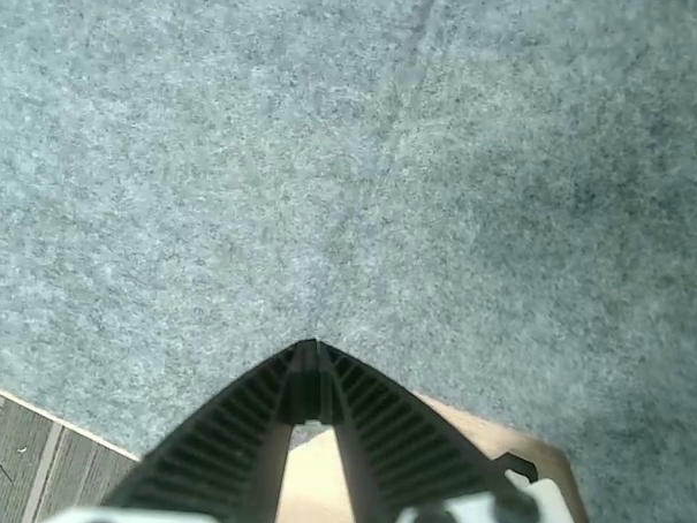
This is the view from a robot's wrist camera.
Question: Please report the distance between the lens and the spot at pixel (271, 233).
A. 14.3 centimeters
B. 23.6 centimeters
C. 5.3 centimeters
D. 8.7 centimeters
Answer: B

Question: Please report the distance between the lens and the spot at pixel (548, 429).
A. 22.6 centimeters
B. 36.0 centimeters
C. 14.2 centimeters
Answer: A

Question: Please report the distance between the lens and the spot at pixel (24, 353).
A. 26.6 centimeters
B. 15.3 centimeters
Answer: A

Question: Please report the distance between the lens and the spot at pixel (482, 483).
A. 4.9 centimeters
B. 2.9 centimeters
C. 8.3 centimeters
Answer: C

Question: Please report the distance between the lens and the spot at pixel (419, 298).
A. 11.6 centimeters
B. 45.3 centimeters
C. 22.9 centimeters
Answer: C

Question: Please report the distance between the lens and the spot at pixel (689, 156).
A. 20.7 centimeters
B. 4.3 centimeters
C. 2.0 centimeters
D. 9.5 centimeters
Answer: A

